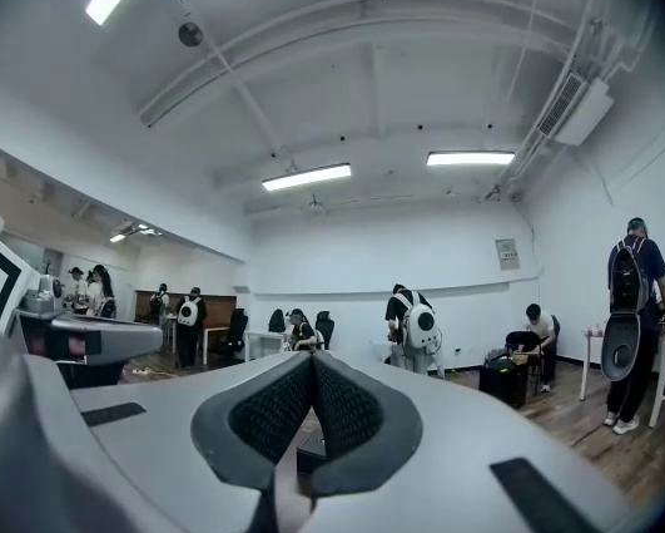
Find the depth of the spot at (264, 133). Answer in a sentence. The camera is 2.42 metres from the spot at (264, 133).
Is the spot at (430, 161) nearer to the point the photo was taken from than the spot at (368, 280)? Yes.
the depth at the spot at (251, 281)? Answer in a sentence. It's roughly 4.32 metres from the lens.
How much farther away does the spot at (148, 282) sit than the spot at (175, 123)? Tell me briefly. 3.38 metres, approximately.
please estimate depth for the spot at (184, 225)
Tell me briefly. Depth: 2.60 metres.
